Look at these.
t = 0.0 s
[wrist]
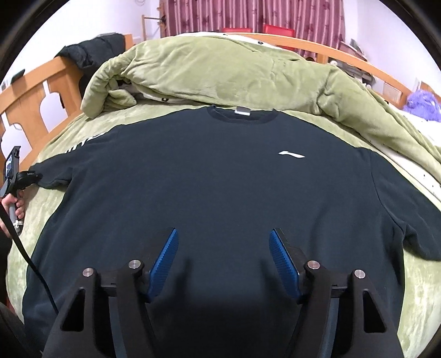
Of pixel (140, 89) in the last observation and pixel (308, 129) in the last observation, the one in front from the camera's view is pixel (308, 129) in the last observation.
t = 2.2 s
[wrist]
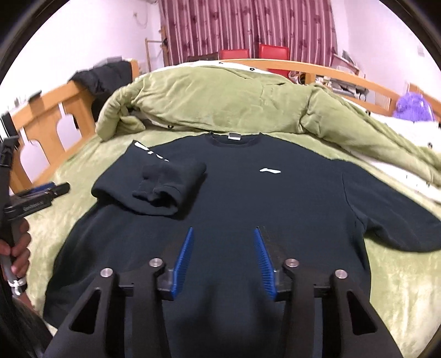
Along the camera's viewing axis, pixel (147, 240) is 10 inches out.
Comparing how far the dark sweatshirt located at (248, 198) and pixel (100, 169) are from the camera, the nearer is the dark sweatshirt located at (248, 198).
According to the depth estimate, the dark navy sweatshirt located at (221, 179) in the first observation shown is 9 inches from the camera.
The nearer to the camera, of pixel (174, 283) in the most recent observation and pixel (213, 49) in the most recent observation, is pixel (174, 283) in the most recent observation.
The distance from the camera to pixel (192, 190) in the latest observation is 13 inches.
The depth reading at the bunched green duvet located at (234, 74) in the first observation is 17 inches.
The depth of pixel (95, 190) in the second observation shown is 12 inches.
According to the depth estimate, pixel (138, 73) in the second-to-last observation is 16 inches from the camera.
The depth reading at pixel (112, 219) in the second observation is 11 inches.
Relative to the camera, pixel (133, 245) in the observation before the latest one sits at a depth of 7 inches.
